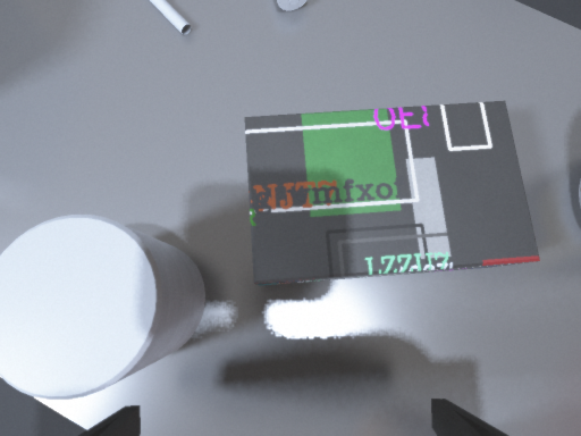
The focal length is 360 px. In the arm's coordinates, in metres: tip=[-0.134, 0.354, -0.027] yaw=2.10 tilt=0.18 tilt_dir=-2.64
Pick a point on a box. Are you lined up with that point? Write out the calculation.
Box: at (385, 193)
Where the gripper would land: (286, 392)
Error right in the image ~ 0.032 m
Error up in the image ~ 0.065 m
Image right, in the arm's axes = (cos(yaw), sin(yaw)) = (cos(2.10), sin(2.10)) = (-0.505, 0.863)
Image up, in the arm's axes = (-sin(yaw), cos(yaw)) = (-0.863, -0.505)
Move = error right * image right + error up * image up = 0.032 * (-0.505, 0.863) + 0.065 * (-0.863, -0.505) = (-0.072, -0.005) m
Goal = tip + move = (-0.134, 0.354) + (-0.072, -0.005) = (-0.206, 0.349) m
Length of the move = sqrt((-0.072)**2 + (-0.005)**2) = 0.072 m
Lined up (within 0.02 m)? 0.072 >= 0.02, so no
